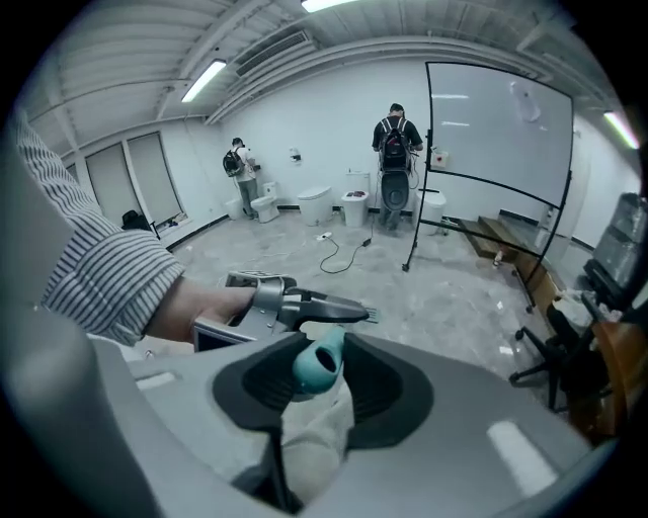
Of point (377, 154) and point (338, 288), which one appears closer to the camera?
point (338, 288)

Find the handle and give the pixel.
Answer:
(317,366)

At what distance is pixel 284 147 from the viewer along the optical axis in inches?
101.50

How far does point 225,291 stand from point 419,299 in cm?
122.0

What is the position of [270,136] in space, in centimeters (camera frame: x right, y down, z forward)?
(-110.7, -249.0, 252.7)

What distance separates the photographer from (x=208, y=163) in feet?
9.289

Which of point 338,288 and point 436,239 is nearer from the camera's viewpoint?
point 338,288

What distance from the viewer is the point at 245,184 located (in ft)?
8.654

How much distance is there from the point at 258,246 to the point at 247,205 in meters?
1.454

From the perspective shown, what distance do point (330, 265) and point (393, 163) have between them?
1332 millimetres

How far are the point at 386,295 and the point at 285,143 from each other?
3.172 metres

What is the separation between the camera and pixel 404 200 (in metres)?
1.615

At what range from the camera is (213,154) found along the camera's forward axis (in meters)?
2.856

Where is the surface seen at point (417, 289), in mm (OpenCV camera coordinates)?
(735, 253, 1096)

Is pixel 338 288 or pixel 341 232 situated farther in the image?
pixel 341 232

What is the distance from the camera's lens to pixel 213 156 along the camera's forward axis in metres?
2.872

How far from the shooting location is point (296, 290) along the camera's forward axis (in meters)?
0.205

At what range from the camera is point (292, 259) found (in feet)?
5.394
